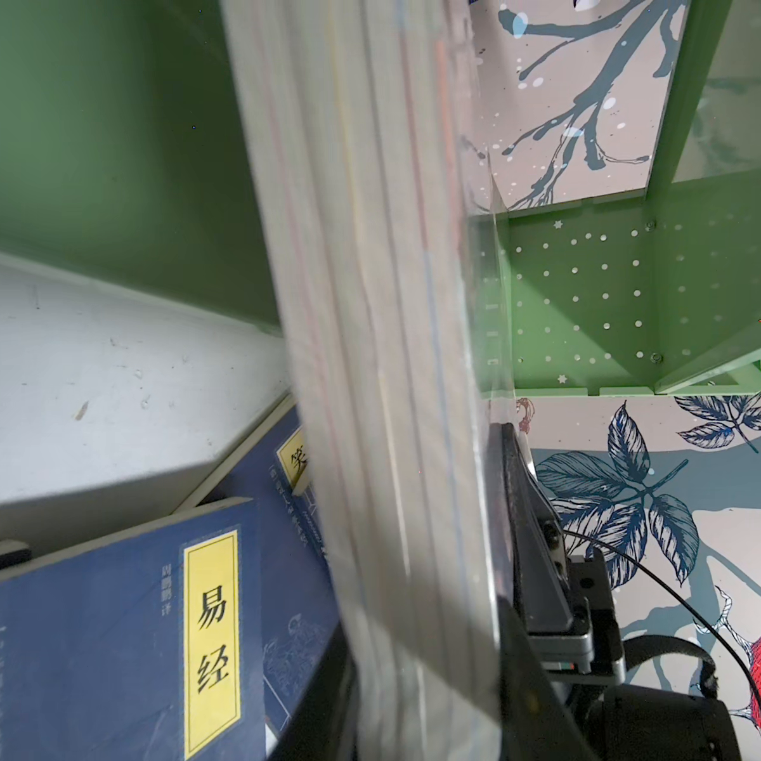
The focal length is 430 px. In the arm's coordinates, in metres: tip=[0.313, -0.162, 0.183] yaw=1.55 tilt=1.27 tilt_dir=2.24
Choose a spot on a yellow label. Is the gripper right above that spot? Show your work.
Yellow label: pixel (213, 559)
Spot straight below the gripper: (17, 564)
Offset right in the picture ~ 0.080 m
Offset up in the picture ~ -0.013 m
Picture right, in the arm's axes = (cos(yaw), sin(yaw)) = (cos(1.55), sin(1.55)) = (0.021, 1.000)
Picture up, in the arm's axes = (-sin(yaw), cos(yaw)) = (-1.000, 0.021)
Move = offset right * picture right + offset up * picture up = 0.080 * (0.021, 1.000) + (-0.013) * (-1.000, 0.021) = (0.015, 0.080) m
New position = tip + move = (0.313, -0.162) + (0.015, 0.080) = (0.328, -0.082) m
Distance to move = sqrt(0.015**2 + 0.080**2) = 0.081 m
Lined up (within 0.02 m)? 0.081 >= 0.02, so no
